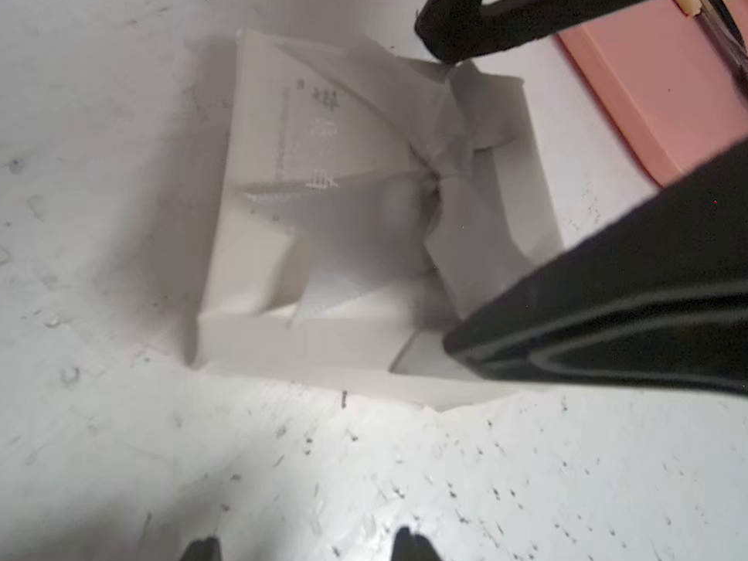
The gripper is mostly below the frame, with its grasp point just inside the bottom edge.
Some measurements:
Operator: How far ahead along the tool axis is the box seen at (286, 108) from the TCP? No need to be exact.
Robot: 5 cm
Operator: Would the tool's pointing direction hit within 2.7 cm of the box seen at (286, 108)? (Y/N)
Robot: N
